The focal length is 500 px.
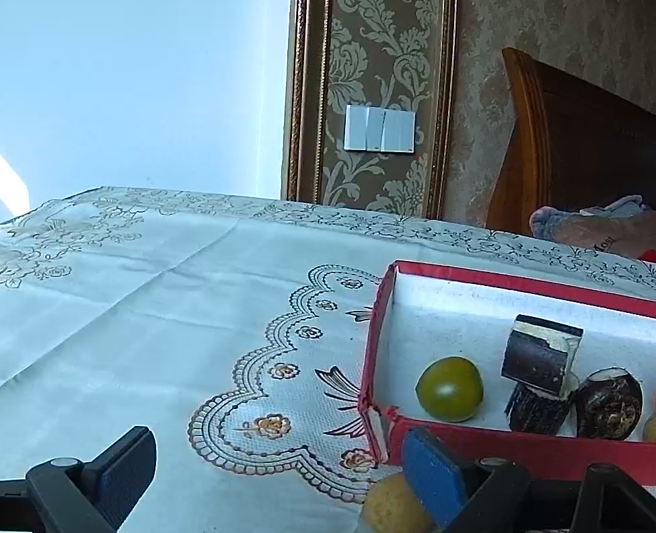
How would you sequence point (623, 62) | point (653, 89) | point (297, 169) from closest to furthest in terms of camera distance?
point (297, 169), point (623, 62), point (653, 89)

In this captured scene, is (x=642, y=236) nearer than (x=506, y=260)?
No

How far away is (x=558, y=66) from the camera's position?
4.425 ft

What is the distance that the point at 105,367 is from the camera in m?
0.267

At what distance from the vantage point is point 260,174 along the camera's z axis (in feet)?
3.052

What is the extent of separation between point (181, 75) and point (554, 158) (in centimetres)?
95.3

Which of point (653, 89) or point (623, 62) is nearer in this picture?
point (623, 62)

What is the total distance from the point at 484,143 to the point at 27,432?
4.129 ft

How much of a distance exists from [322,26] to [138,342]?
0.754m

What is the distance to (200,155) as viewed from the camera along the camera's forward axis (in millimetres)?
884

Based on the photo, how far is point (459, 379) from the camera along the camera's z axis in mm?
243

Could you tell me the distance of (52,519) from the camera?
0.223 feet

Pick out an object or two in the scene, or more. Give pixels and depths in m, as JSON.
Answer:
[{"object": "small tan round fruit", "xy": [397, 506], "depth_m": 0.171}, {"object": "tabletop", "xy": [124, 297], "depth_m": 0.356}]

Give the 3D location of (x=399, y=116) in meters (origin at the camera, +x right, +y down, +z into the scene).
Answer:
(0.151, -0.314, 1.015)

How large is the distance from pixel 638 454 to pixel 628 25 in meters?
1.991

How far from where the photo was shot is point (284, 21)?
0.834m

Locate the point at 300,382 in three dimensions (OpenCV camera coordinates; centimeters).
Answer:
(-1.5, 6.5, 27.7)

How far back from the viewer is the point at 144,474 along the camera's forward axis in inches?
4.65
